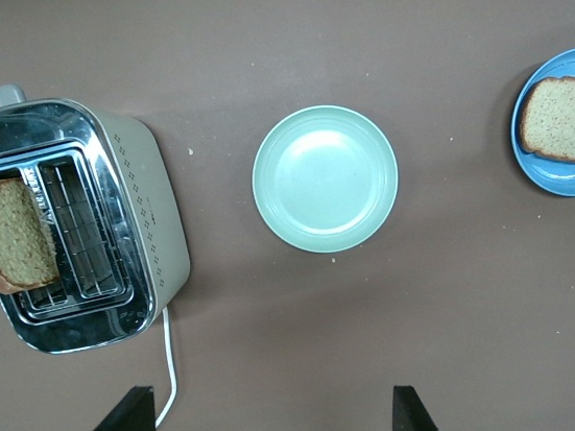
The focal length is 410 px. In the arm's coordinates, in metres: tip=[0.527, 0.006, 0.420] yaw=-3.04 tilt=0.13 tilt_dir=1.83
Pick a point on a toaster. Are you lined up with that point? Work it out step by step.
Toaster: pixel (90, 163)
Spot straight below the gripper: (287, 221)
Offset right in the picture: about -0.184 m
Offset up in the picture: about 0.089 m
Picture right, in the arm's axes = (cos(yaw), sin(yaw)) = (cos(-3.04), sin(-3.04)) = (-0.995, -0.101)
Picture up, in the arm's axes = (-sin(yaw), cos(yaw)) = (0.101, -0.995)
Move = offset right * picture right + offset up * picture up = -0.184 * (-0.995, -0.101) + 0.089 * (0.101, -0.995) = (0.192, -0.070) m
Goal = tip + move = (0.527, 0.006) + (0.192, -0.070) = (0.719, -0.064) m
Distance to move = sqrt(0.192^2 + (-0.070)^2) = 0.204 m
Lined up (within 0.02 m)? 0.204 >= 0.02, so no
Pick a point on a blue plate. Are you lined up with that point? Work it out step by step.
Blue plate: pixel (326, 164)
Spot straight below the gripper: (287, 221)
Offset right in the picture: about 0.054 m
Offset up in the picture: about 0.078 m
Picture right, in the arm's axes = (cos(yaw), sin(yaw)) = (cos(-3.04), sin(-3.04)) = (-0.995, -0.101)
Picture up, in the arm's axes = (-sin(yaw), cos(yaw)) = (0.101, -0.995)
Move = offset right * picture right + offset up * picture up = 0.054 * (-0.995, -0.101) + 0.078 * (0.101, -0.995) = (-0.046, -0.083) m
Goal = tip + move = (0.527, 0.006) + (-0.046, -0.083) = (0.481, -0.077) m
Distance to move = sqrt((-0.046)^2 + (-0.083)^2) = 0.095 m
Lined up (within 0.02 m)? 0.095 >= 0.02, so no
